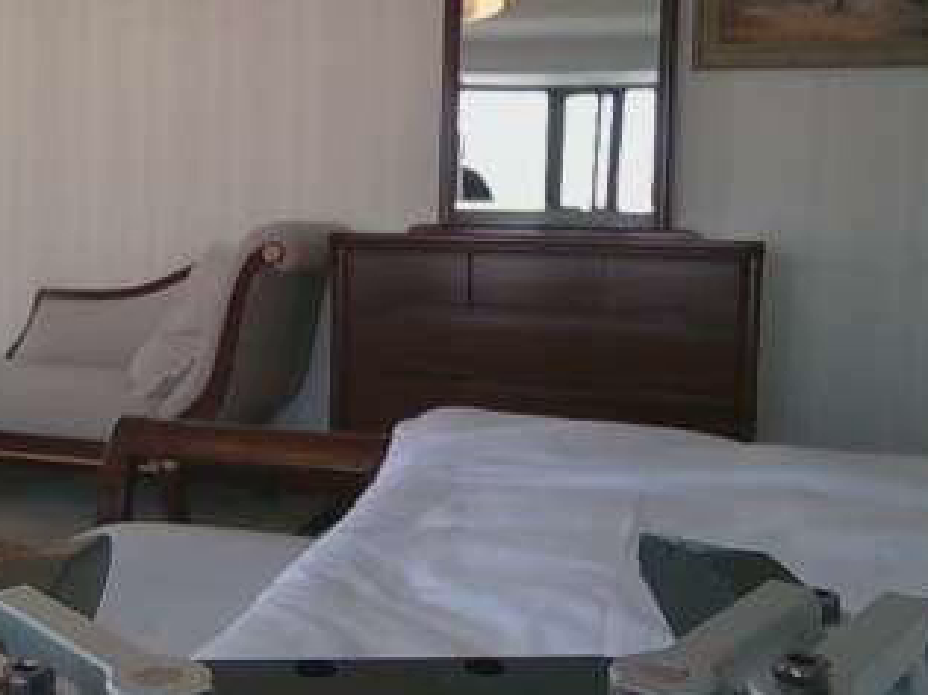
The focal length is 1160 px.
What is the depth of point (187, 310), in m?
3.54
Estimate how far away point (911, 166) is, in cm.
330.1
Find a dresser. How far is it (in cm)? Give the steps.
Location: (634, 328)
Edge pixels: (334, 329), (758, 336)
Size in pixels = sqrt((758 - 334)**2 + (336 - 329)**2) = 424 px
True size ~ 113.9 cm
Depth = focal length * true size / size in pixels = 1160 * 113.9 / 424 = 311.6 cm
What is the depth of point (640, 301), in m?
3.08
